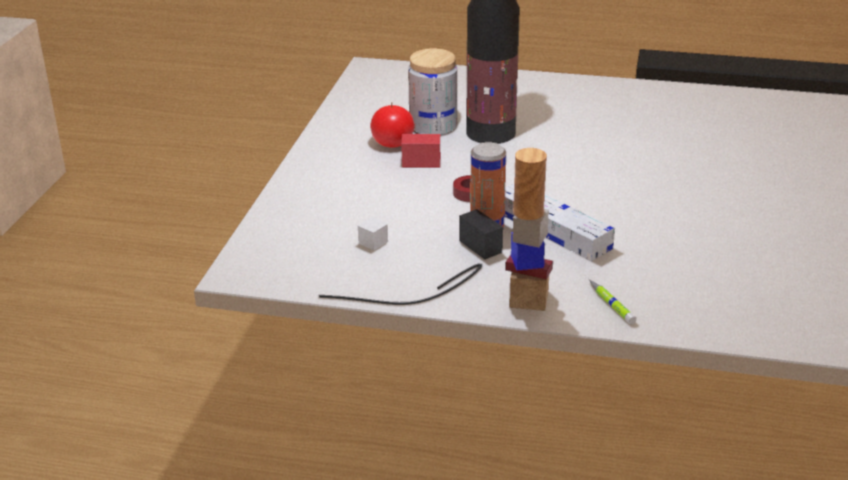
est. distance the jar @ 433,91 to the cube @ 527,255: 1.8 feet
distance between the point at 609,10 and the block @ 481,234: 8.9 feet
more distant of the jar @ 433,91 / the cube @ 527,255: The jar
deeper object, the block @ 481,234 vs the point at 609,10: The point at 609,10
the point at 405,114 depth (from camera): 6.5 feet
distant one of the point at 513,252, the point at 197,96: The point at 197,96
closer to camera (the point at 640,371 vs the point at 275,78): The point at 640,371
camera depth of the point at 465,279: 5.5 feet
